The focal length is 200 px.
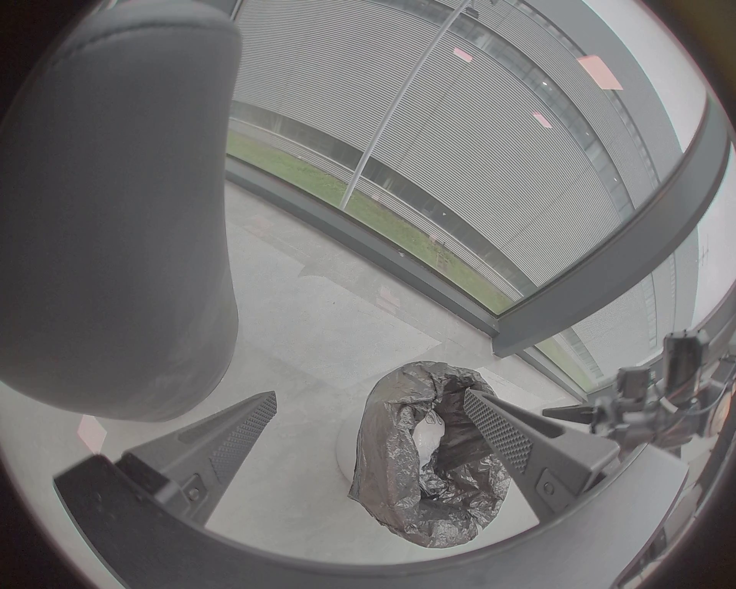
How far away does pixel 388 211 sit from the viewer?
0.596 m

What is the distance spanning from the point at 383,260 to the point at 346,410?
439 millimetres

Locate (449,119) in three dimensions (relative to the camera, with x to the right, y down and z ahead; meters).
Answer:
(0.202, -0.437, 0.367)

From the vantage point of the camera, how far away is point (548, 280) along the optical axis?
57.5 centimetres

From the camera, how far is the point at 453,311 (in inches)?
27.18

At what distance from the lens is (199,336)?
0.519 ft

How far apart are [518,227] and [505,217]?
0.055 meters

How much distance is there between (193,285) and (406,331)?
50.5 cm

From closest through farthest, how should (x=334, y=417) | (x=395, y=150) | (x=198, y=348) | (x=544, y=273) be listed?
(x=198, y=348), (x=334, y=417), (x=395, y=150), (x=544, y=273)

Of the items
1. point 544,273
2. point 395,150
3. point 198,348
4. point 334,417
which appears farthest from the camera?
point 544,273

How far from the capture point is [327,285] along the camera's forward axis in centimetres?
51.6

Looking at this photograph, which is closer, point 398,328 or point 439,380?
point 439,380

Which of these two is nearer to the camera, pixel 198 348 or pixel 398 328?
pixel 198 348

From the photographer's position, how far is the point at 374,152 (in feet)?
1.573

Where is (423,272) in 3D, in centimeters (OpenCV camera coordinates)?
(19.0, -7.9, 66.4)

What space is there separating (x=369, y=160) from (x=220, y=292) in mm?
522

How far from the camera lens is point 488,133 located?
14.16 inches

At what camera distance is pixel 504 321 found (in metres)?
0.710

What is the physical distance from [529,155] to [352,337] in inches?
25.87

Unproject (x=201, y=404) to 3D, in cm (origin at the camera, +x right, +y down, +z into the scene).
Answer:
(-29.0, 18.9, 25.5)

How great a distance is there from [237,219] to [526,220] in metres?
0.855

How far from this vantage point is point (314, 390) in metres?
0.367

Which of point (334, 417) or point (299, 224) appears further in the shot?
point (299, 224)
